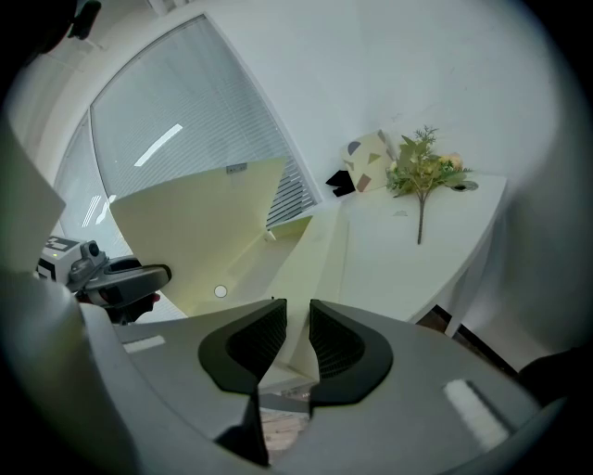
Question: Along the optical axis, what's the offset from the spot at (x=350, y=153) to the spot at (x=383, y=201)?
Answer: -9.3 centimetres

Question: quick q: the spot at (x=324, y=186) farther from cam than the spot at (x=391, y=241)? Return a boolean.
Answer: True

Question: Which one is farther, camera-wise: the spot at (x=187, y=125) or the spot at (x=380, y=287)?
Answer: The spot at (x=187, y=125)

